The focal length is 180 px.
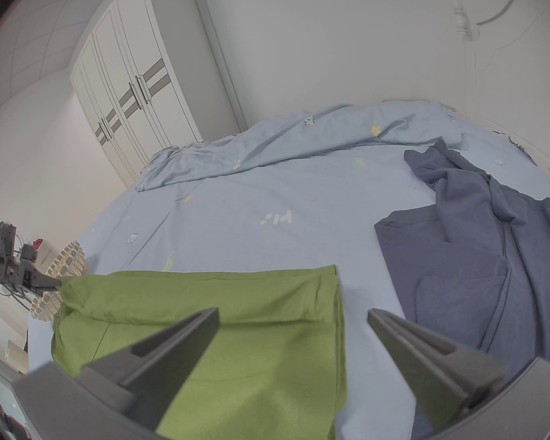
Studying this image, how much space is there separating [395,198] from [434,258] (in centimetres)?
12.1

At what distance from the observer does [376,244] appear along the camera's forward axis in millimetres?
184

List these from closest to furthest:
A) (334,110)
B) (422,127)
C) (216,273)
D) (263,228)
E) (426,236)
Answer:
1. (426,236)
2. (216,273)
3. (263,228)
4. (422,127)
5. (334,110)

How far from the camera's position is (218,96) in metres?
1.21

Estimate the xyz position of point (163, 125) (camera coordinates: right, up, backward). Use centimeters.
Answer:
(-84.8, 70.5, -110.8)

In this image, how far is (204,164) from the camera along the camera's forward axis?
0.58 meters

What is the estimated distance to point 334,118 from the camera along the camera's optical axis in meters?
0.45

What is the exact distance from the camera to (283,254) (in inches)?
8.52

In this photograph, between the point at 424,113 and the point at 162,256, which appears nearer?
the point at 162,256

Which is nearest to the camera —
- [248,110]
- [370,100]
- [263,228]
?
[263,228]

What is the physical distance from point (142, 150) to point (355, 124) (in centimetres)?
174.1

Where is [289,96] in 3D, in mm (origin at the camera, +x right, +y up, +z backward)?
(97, 968, -1201)

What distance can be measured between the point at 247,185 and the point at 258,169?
0.258ft

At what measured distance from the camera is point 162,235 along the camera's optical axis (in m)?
0.35

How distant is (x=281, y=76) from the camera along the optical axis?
43.54 inches

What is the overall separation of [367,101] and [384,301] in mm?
1414

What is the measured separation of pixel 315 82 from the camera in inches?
41.98

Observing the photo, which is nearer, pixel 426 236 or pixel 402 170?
pixel 426 236

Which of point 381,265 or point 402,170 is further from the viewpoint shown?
point 402,170

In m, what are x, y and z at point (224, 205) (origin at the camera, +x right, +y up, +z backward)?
(-0.104, 0.030, -0.358)

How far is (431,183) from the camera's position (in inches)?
8.61

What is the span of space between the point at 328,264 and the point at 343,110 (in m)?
0.51
